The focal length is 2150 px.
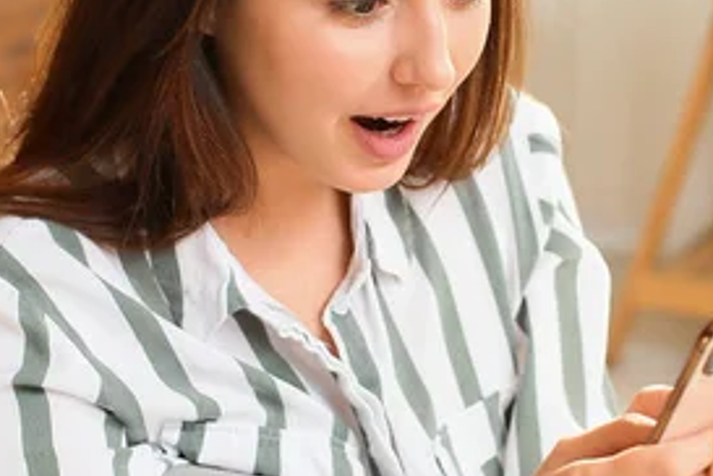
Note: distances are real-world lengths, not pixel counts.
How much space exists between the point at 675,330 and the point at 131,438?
8.07 feet

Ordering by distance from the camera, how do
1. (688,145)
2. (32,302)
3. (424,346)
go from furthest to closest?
1. (688,145)
2. (424,346)
3. (32,302)

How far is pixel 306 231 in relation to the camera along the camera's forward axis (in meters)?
1.46

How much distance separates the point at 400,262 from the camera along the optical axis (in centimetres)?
148

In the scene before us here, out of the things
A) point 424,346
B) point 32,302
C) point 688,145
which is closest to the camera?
point 32,302

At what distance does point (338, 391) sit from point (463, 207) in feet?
0.70

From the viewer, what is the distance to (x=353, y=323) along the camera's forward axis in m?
1.44

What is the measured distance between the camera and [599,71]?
4.09m

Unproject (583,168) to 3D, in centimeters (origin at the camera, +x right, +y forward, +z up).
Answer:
(44, 415, 13)

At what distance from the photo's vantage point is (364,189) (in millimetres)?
1364

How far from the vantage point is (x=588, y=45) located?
4076 mm

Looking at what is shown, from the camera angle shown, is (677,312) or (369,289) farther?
(677,312)

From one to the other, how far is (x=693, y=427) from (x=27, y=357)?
1.24ft

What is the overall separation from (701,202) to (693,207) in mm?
19

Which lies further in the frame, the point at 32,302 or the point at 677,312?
the point at 677,312

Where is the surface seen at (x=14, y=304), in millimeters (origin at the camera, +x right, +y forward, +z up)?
(-195, 1235, -38)

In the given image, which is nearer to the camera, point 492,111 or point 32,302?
point 32,302

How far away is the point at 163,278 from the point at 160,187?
0.06 m

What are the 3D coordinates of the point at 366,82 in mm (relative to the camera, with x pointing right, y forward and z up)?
(6, 1309, 94)

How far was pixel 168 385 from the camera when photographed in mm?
1317

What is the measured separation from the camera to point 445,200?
1.55 metres

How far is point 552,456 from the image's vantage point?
124cm

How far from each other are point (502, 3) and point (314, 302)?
26 cm
